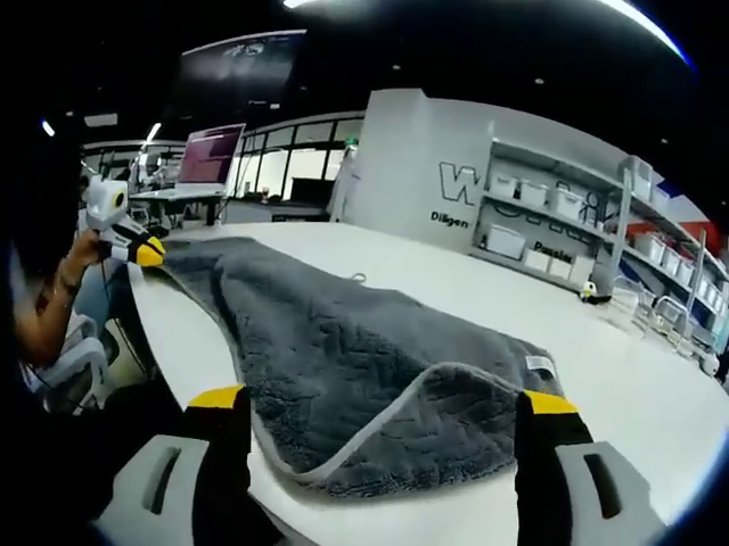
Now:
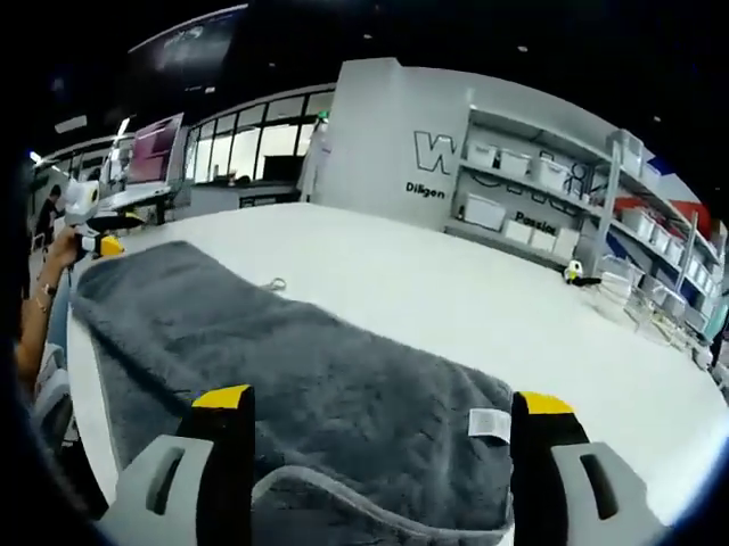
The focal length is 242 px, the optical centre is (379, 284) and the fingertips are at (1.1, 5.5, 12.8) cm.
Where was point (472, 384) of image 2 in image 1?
[522, 345]
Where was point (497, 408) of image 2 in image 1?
[543, 356]
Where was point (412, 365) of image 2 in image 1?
[479, 332]
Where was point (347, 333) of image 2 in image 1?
[429, 311]
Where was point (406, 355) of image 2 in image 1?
[472, 327]
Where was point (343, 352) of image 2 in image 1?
[430, 321]
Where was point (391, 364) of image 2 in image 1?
[465, 331]
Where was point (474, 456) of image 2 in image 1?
[533, 382]
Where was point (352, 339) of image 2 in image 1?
[434, 315]
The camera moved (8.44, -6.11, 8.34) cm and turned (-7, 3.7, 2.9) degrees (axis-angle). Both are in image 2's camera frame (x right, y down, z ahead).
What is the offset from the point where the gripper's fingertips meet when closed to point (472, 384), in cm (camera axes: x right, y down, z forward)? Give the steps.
Same point in image 1: (522, 345)
Lens distortion: large, but it mostly cancels out here
Corrected for the turn = (522, 345) rotated by (7, -3.7, -2.9) degrees = (501, 306)
Parallax in y = 306 − 384 = -78 px
Pixels from centre = 306 − 284 = 22 px
Depth = (focal length × move down − pixels from centre × move ahead) / parallax = (242 × (-6.11) − 22 × 8.34) / (-78) = (-1478.62 − 183.48) / (-78) = -1662.1 / (-78) = 21.3 cm
Right of the camera ≈ 9.3 cm
Down from the camera ≈ 10.0 cm
From the fingertips = (right, down, depth) − fingertips = (9.3, 10.0, 21.3) − (1.1, 5.5, 12.8) = (8.2, 4.5, 8.5) cm
If I closed now, would that point be between the fingertips? no
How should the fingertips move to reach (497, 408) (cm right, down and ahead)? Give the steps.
Same point in image 1: (543, 356)
Lens distortion: large, but it mostly cancels out here
Corrected for the turn = (543, 356) rotated by (7, -3.7, -2.9) degrees = (520, 315)
Parallax in y = 315 − 408 = -93 px
Pixels from centre = 315 − 284 = 31 px
Depth = (focal length × move down − pixels from centre × move ahead) / parallax = (242 × (-6.11) − 31 × 8.34) / (-93) = (-1478.62 − 258.54) / (-93) = -1737.16 / (-93) = 18.7 cm
Right of the camera ≈ 11.2 cm
Down from the camera ≈ 11.9 cm
From the fingertips = (right, down, depth) − fingertips = (11.2, 11.9, 18.7) − (1.1, 5.5, 12.8) = (10.1, 6.4, 5.9) cm
If I closed now, would that point be between the fingertips? no
